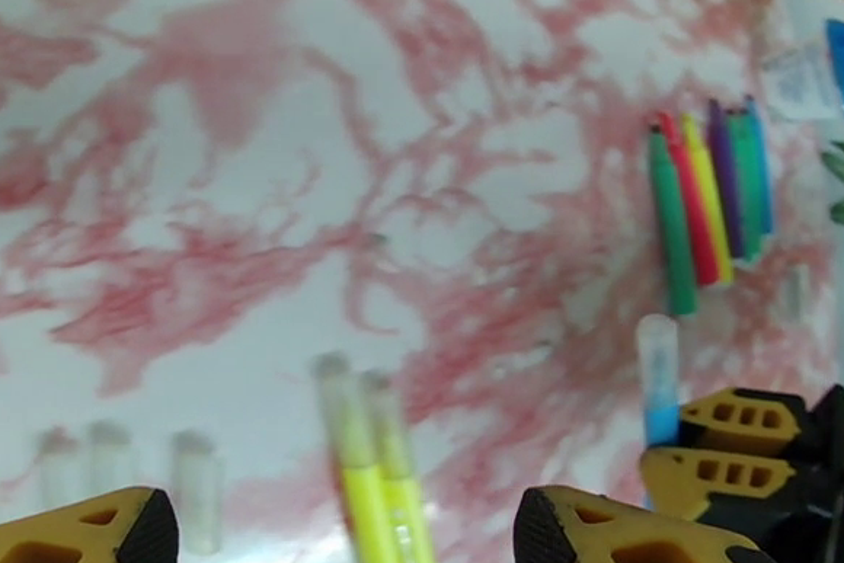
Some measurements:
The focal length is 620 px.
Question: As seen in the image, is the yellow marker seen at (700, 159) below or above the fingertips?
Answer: Above.

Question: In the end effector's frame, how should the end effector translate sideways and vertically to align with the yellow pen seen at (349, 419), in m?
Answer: 0.001 metres left, then 0.088 metres down.

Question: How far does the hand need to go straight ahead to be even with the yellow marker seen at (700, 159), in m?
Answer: 0.277 metres.

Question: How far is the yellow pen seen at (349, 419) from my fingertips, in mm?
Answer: 139 millimetres.

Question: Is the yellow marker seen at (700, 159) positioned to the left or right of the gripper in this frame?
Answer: Right.

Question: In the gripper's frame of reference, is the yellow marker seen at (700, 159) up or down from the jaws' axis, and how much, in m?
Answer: 0.046 metres down.

